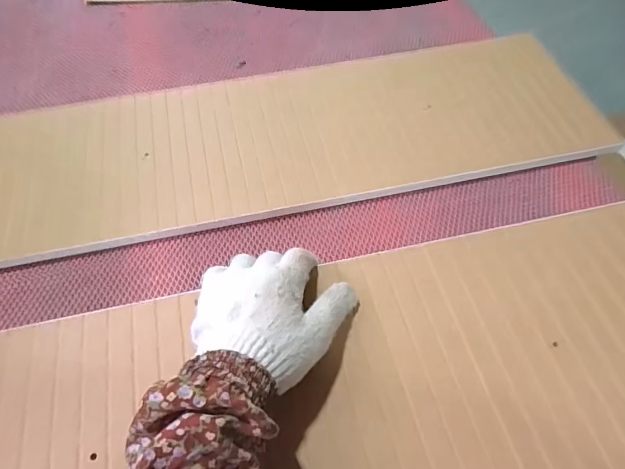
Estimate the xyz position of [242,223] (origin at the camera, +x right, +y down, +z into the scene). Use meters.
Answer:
(-0.078, -0.012, 0.460)

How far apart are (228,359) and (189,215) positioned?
231 millimetres

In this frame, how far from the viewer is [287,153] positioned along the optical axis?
496mm

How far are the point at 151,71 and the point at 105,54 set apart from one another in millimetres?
87

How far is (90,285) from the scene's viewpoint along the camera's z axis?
1.373 ft

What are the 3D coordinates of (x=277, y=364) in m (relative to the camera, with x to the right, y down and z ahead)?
(-0.023, 0.084, 0.268)

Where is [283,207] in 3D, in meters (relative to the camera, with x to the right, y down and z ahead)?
(-0.033, -0.030, 0.463)

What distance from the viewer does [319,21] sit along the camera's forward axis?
66.0cm

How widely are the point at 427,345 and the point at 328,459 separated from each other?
4.52 inches

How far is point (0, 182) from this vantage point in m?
0.454

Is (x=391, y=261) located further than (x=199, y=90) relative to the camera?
No

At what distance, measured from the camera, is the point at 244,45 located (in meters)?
0.615

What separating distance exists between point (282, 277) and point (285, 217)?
0.163m

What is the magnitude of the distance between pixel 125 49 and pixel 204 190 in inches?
12.39

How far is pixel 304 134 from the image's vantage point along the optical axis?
51.2 cm

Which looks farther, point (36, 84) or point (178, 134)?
point (36, 84)

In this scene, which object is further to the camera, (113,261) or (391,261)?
(113,261)

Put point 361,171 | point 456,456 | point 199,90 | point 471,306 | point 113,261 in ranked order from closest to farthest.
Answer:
point 456,456
point 471,306
point 113,261
point 361,171
point 199,90

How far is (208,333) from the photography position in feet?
0.949

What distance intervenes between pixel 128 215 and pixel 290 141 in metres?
0.204

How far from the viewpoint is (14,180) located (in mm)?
457

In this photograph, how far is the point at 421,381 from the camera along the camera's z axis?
12.75 inches

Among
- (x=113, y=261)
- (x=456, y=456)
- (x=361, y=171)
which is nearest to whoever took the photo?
(x=456, y=456)
